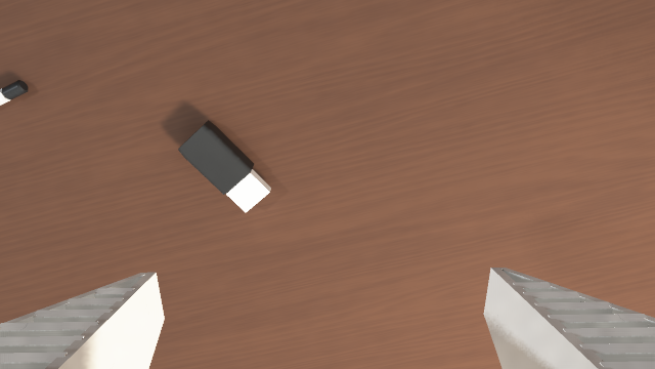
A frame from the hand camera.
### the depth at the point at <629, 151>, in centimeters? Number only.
29.4

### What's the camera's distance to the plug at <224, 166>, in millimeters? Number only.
286

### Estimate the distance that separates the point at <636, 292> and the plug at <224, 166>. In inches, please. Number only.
11.9

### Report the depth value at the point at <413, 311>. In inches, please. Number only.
13.5

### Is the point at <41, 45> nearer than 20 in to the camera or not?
yes

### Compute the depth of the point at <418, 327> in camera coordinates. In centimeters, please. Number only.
35.0

